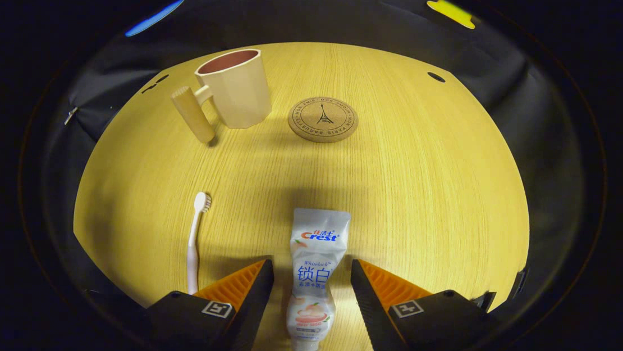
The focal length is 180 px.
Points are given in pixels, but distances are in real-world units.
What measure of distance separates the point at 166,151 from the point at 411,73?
51.0cm

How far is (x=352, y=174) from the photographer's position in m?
0.187

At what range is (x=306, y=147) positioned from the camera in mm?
204

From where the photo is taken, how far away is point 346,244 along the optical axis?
138 mm

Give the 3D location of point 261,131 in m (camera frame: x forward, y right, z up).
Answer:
(0.217, -0.062, 0.064)

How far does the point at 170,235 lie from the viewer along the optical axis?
0.153 meters

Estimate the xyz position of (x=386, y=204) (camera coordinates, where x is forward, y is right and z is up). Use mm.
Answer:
(171, 77, -32)

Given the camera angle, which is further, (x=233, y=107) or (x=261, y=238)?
(x=233, y=107)

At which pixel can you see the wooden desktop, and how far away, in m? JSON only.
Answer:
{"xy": [428, 192], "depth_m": 0.176}

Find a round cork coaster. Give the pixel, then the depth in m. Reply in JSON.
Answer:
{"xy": [323, 119], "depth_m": 0.222}

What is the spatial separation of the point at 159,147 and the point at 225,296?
28.1cm

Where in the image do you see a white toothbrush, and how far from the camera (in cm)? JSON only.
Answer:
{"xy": [192, 255], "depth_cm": 13.8}

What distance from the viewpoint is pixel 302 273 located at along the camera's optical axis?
0.123 metres

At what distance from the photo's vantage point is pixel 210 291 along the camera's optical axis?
3.03 inches

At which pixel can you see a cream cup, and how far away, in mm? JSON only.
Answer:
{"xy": [234, 89], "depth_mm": 160}

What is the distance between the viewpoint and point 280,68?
0.295 meters

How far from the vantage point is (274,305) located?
124 millimetres

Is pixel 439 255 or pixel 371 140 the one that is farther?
pixel 371 140

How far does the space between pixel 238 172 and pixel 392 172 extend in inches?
6.70

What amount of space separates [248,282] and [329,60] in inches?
16.86

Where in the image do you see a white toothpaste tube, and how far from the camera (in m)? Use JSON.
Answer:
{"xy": [313, 271], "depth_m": 0.123}

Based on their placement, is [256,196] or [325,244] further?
[256,196]
